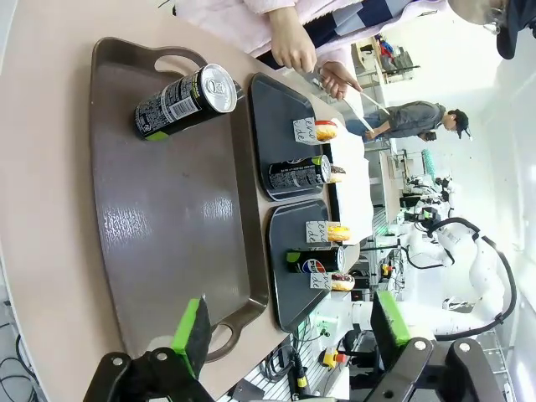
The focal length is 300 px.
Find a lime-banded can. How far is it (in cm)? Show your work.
Pixel: (315, 260)
Edge pixels: (286, 262), (344, 258)
Size in the image = √((344 − 286)² + (262 − 258)²) = 58 px
Actual size ≈ 11.8 cm
Distance = focal length × actual size ÷ size in the image = 300 × 11.8 ÷ 58 = 61.0 cm
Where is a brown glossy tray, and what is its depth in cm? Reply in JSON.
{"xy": [176, 198], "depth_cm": 37.6}
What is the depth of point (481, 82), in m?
3.302
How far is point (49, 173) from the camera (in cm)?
23.4
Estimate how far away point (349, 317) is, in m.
1.093
